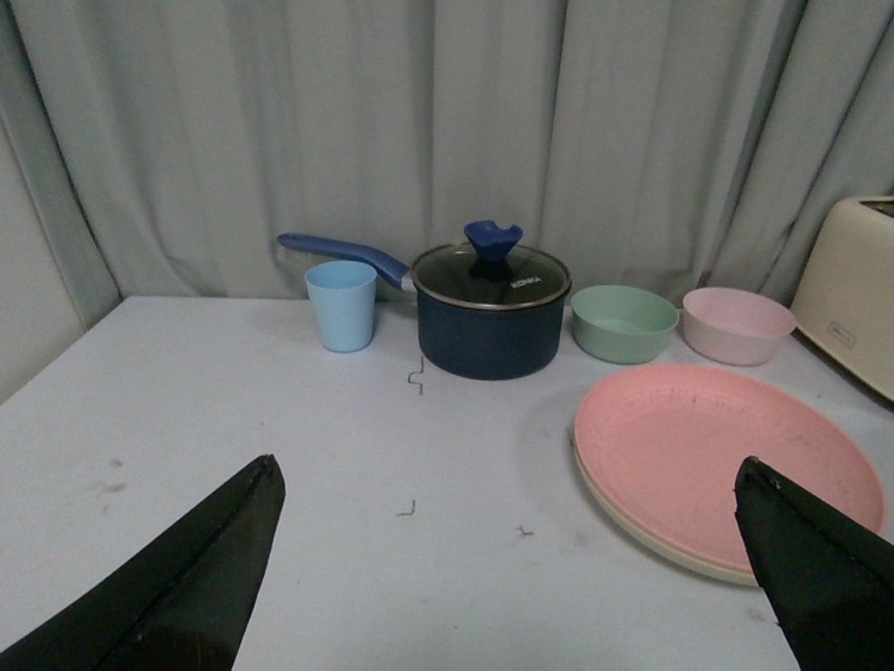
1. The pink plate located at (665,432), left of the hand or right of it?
right
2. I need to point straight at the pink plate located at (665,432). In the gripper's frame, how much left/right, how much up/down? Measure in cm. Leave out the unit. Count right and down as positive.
(18.9, 25.0)
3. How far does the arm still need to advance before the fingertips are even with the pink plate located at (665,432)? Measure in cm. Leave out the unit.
31.7
